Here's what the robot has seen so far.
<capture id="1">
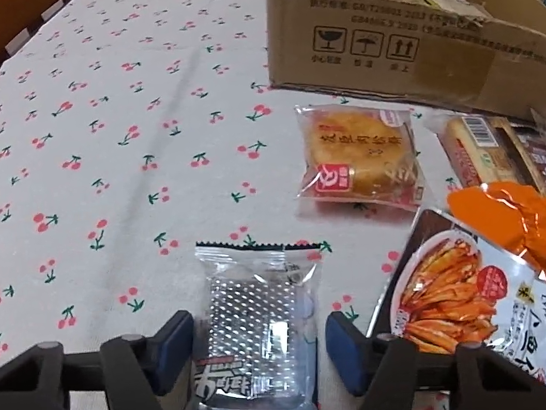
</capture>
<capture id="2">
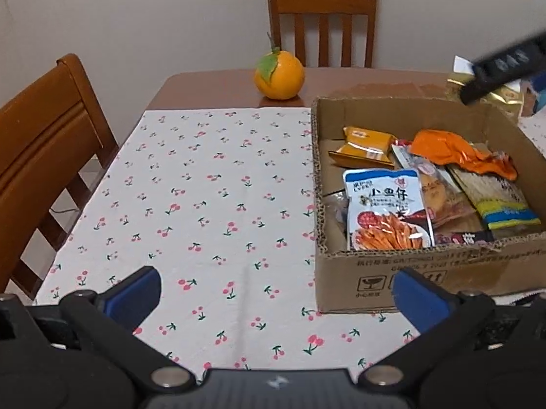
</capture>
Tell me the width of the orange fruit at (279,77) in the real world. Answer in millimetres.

78

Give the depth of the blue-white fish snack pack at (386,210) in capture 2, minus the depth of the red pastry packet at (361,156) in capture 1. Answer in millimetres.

121

